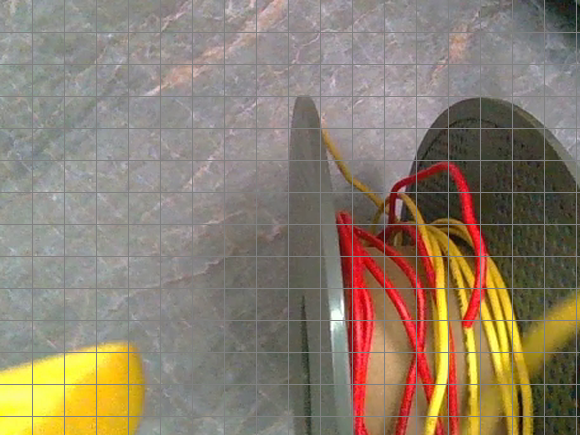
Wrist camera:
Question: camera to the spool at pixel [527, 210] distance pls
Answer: 14.8 centimeters

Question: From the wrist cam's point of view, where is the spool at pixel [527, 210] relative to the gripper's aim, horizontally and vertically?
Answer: 5.1 centimeters right / 0.1 centimeters up

